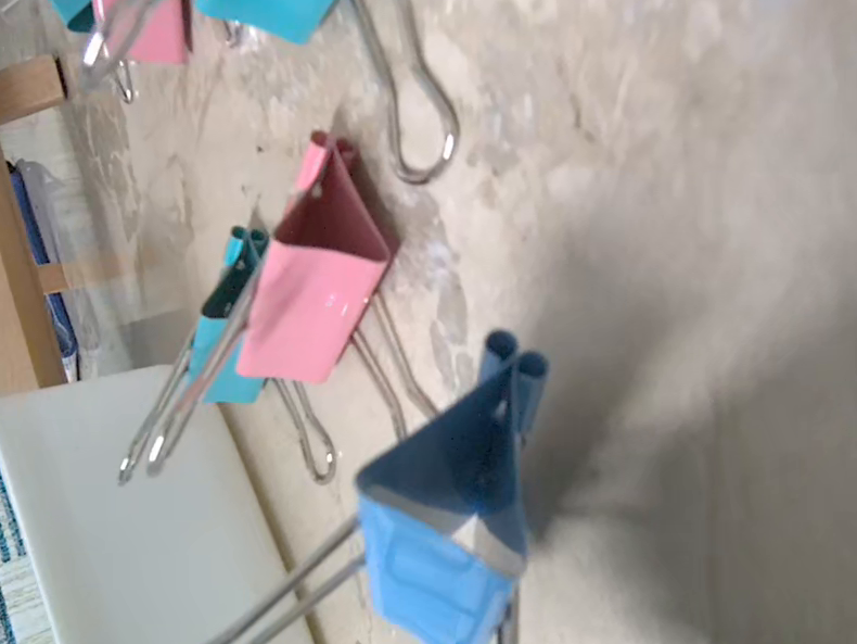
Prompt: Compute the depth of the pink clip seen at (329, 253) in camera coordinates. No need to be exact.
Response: 13 centimeters

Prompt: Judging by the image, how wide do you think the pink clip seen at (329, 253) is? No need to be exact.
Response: 2 centimeters

